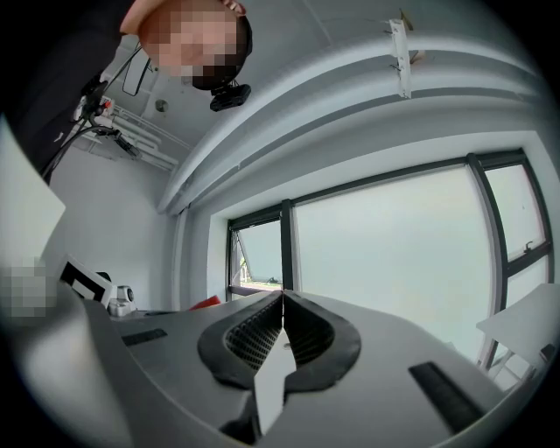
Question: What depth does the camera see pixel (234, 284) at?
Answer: Roughly 1483 millimetres.

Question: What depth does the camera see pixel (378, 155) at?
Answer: Roughly 623 millimetres.

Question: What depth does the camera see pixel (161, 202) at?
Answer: Roughly 1503 millimetres.

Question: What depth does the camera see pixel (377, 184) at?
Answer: Roughly 845 millimetres.

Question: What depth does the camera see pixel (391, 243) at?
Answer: Roughly 743 millimetres.

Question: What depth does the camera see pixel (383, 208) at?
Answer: Roughly 811 millimetres.

